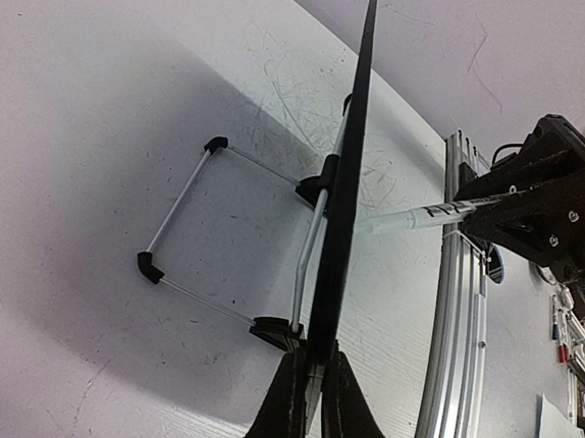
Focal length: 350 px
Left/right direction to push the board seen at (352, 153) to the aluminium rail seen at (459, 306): right.
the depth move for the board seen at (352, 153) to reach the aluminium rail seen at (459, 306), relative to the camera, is farther
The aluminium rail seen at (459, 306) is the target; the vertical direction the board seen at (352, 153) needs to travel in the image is down.
